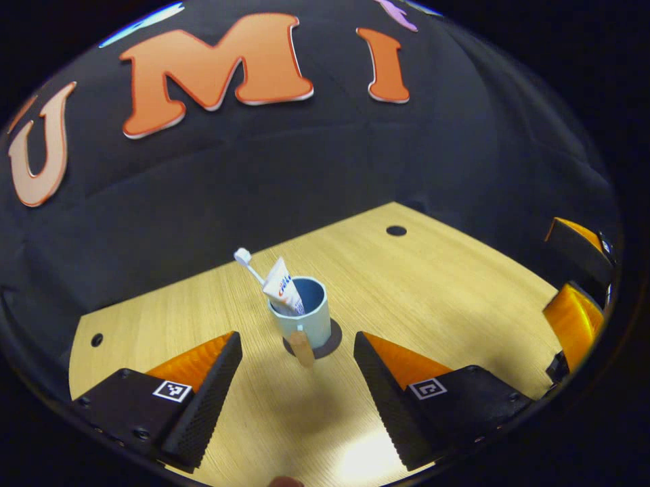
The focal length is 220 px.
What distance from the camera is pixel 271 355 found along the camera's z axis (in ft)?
0.962

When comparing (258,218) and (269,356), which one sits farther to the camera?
(258,218)

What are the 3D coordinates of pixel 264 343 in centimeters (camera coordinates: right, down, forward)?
(-9.5, 18.9, 31.3)

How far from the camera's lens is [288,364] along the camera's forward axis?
28.2cm

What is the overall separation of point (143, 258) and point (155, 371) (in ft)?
1.434

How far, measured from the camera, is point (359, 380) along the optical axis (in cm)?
26.0

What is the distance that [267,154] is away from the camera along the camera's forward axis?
1.282 feet

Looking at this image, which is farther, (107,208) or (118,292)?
(118,292)

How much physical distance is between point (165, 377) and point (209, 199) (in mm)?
396

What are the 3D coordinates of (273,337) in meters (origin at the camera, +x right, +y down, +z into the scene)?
(-0.081, 0.180, 0.326)

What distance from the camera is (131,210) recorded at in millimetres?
289

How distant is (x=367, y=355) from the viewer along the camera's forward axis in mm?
111

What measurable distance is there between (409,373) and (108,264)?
575 mm

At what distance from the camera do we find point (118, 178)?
24.2cm

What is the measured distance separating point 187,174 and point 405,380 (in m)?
0.447

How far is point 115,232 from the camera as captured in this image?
0.285 metres

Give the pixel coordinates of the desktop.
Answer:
(372,460)
